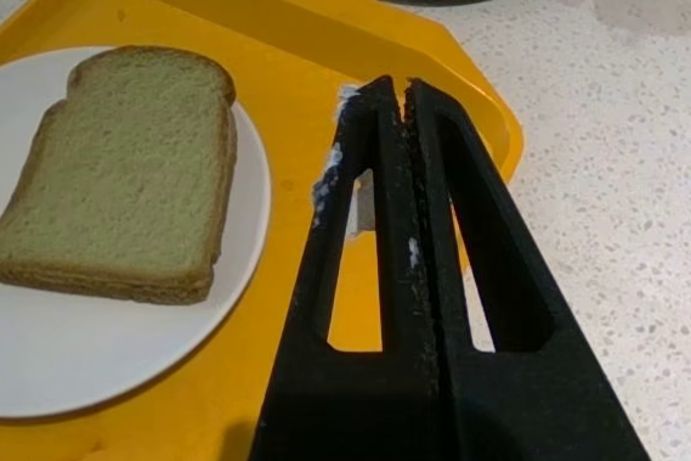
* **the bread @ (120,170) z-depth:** 38.7 centimetres.
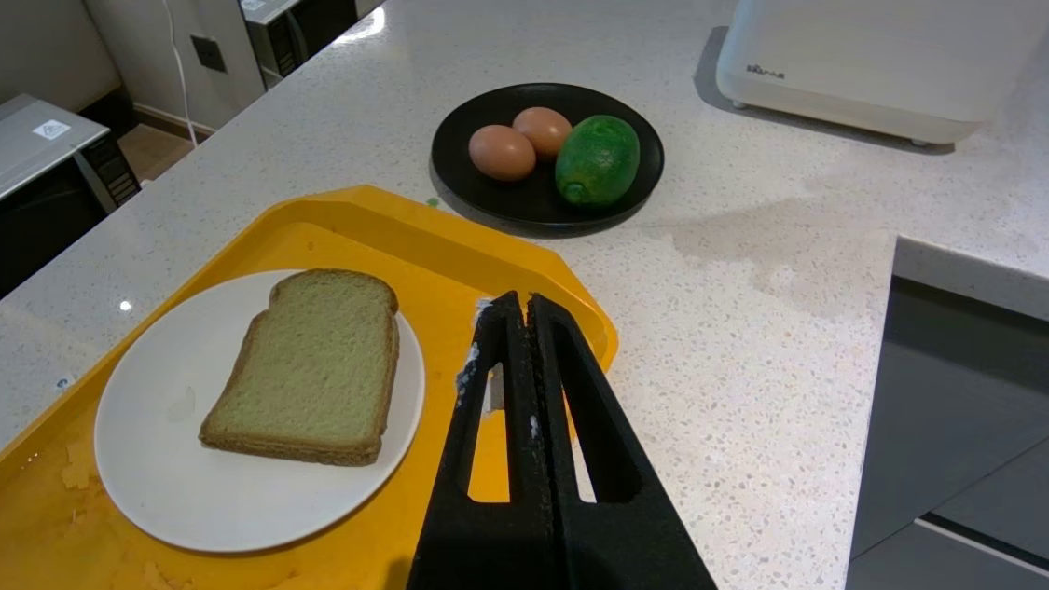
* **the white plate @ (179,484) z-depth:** 35.6 centimetres.
